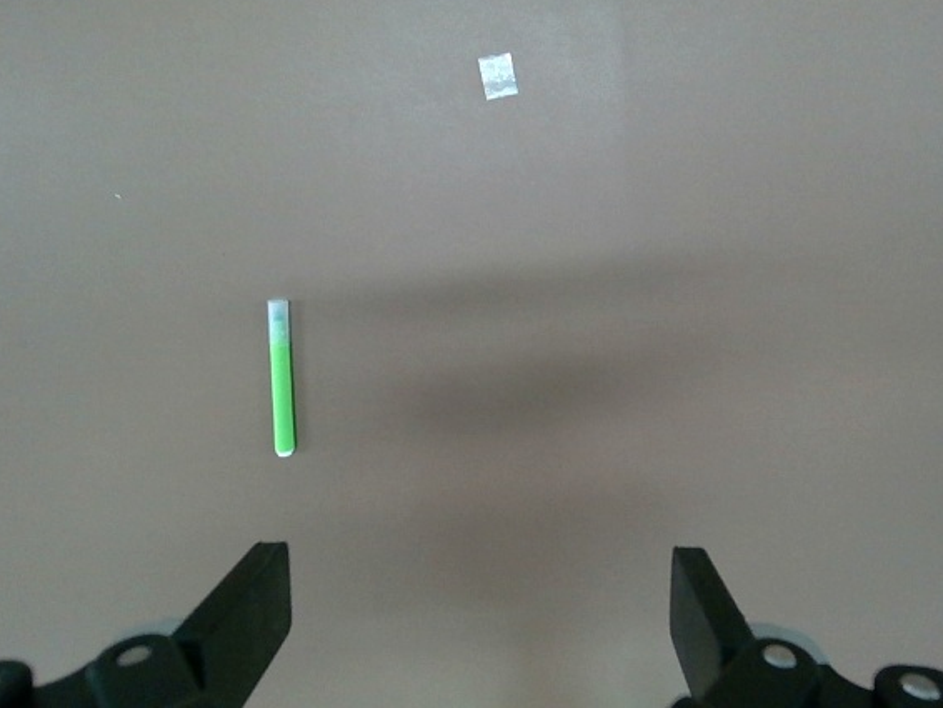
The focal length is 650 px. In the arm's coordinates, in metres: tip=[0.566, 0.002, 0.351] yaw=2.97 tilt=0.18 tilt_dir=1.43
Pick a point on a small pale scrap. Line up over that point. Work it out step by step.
Small pale scrap: at (497, 70)
Going straight down, the gripper lands at: (507, 276)
Offset right in the image ≈ -0.004 m
Offset up in the image ≈ 0.152 m
Image right, in the arm's axes = (cos(yaw), sin(yaw)) = (cos(2.97), sin(2.97)) = (-0.985, 0.171)
Image up, in the arm's axes = (-sin(yaw), cos(yaw)) = (-0.171, -0.985)
Move = offset right × image right + offset up × image up = -0.004 × (-0.985, 0.171) + 0.152 × (-0.171, -0.985) = (-0.022, -0.150) m
Target = tip + move = (0.566, 0.002) + (-0.022, -0.150) = (0.544, -0.148) m
Distance to move = √((-0.022)² + (-0.150)²) = 0.152 m
Lined up to begin with (within 0.02 m)? 0.152 ≥ 0.02, so no
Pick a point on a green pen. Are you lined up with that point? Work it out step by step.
Green pen: at (275, 307)
Going straight down, the gripper lands at: (507, 276)
Offset right in the image ≈ -0.182 m
Offset up in the image ≈ -0.020 m
Image right, in the arm's axes = (cos(yaw), sin(yaw)) = (cos(2.97), sin(2.97)) = (-0.985, 0.171)
Image up, in the arm's axes = (-sin(yaw), cos(yaw)) = (-0.171, -0.985)
Move = offset right × image right + offset up × image up = -0.182 × (-0.985, 0.171) + (-0.020) × (-0.171, -0.985) = (0.183, -0.011) m
Target = tip + move = (0.566, 0.002) + (0.183, -0.011) = (0.749, -0.009) m
Distance to move = √(0.183² + (-0.011)²) = 0.183 m
Lined up (within 0.02 m)? 0.183 ≥ 0.02, so no
